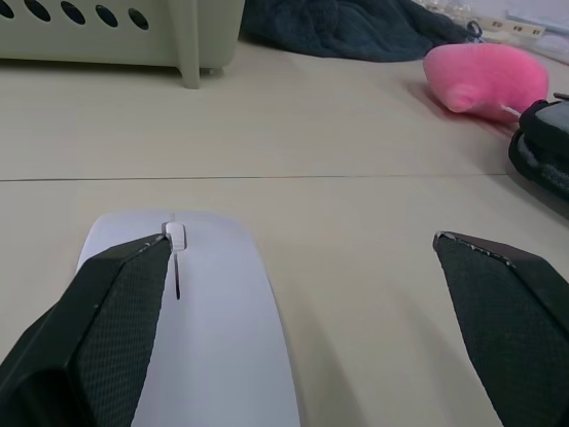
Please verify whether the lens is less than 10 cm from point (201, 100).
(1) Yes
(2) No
2

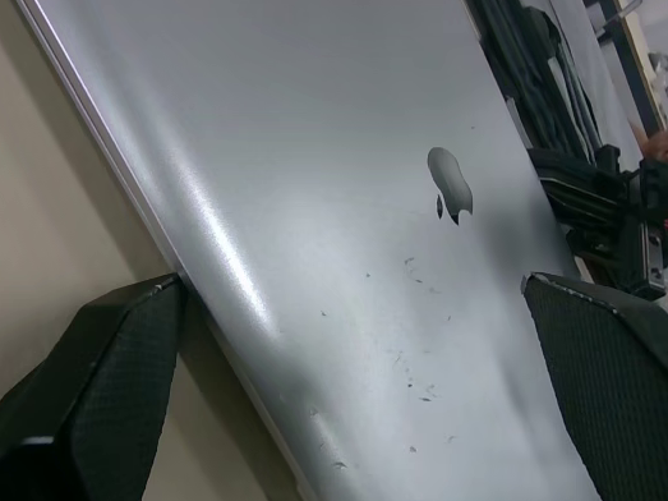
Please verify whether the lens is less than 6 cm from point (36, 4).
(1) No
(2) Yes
1

